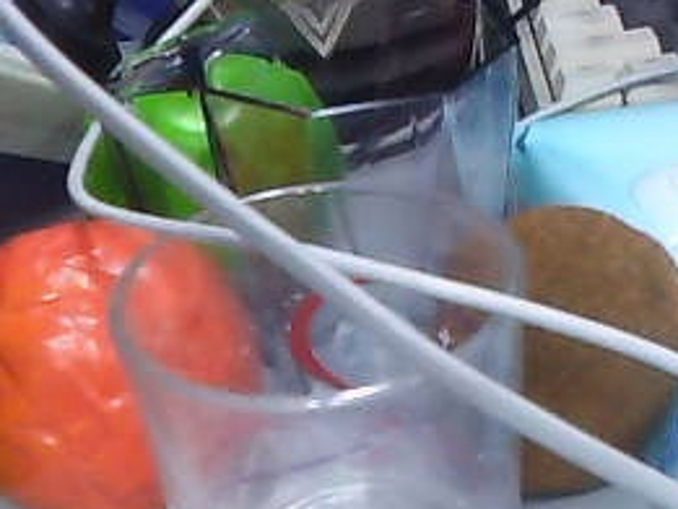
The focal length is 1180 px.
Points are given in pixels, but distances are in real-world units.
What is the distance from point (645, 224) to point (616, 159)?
3.9 cm

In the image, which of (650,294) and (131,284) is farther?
(650,294)

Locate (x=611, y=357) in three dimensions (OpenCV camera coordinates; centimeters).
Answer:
(6.1, 2.3, 25.8)

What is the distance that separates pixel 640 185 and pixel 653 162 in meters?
0.01

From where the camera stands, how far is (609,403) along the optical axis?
261mm

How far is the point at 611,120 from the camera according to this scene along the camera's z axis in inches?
14.76

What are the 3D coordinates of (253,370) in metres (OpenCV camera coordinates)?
(-0.019, 0.026, 0.264)

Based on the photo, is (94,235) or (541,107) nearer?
(94,235)

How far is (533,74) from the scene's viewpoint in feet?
1.42

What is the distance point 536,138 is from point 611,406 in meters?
0.13

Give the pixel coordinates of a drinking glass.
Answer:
[323, 463]

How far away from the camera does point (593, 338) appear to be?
22.0 centimetres

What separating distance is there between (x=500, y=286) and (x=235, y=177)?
0.401 ft

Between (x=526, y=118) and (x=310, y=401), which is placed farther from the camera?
(x=526, y=118)

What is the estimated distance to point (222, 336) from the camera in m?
0.26

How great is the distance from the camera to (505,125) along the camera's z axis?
28.9cm

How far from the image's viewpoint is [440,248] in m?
0.25

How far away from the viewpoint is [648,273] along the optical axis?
0.27 metres
